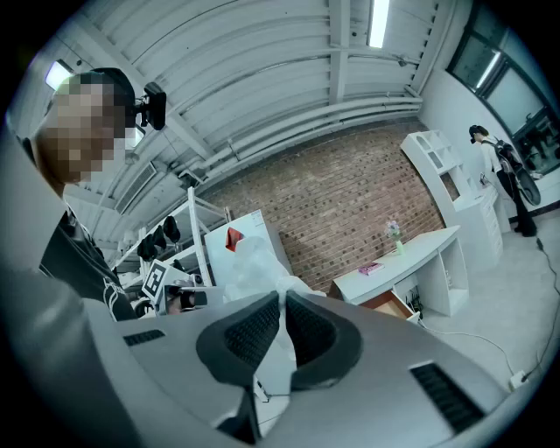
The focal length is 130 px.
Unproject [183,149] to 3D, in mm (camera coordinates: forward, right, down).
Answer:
(1549, -1469, -1129)

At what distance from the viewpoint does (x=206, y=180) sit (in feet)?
5.866

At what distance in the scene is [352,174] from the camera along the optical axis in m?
1.602

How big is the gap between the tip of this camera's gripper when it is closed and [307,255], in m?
1.454

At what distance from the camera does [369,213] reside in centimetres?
145.8

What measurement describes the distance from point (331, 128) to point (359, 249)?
1.878 m

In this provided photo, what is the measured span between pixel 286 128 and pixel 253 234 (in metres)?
1.547

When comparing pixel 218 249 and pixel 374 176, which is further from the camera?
pixel 374 176

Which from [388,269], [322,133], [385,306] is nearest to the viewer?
[385,306]

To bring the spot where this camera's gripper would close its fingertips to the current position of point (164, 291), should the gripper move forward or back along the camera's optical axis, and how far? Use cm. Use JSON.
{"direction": "forward", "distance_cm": 5.8}

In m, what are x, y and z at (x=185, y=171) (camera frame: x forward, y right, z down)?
(1.543, -1.339, -0.738)

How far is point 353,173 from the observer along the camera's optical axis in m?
1.603

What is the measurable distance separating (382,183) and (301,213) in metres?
1.208

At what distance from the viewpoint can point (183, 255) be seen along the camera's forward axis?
3.296 ft

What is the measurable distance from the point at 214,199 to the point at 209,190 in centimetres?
23.0

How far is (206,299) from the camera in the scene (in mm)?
164

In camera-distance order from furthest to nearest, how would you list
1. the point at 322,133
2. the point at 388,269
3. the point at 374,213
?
the point at 322,133 → the point at 374,213 → the point at 388,269

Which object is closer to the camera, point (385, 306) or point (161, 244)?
point (385, 306)

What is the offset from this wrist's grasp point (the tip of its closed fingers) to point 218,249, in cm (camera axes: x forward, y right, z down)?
(89.1, -50.4, 15.0)

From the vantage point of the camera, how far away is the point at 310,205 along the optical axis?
5.304 ft

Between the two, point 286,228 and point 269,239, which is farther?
point 286,228

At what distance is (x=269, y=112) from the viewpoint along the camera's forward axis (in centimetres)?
158.1

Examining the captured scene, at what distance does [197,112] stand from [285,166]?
1403mm

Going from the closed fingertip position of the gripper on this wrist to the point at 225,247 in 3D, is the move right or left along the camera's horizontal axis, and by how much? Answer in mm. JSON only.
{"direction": "left", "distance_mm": 437}

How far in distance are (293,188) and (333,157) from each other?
2.526 feet

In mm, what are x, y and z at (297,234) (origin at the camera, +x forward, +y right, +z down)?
(1569, 184, 124)

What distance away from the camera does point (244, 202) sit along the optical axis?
180.2cm
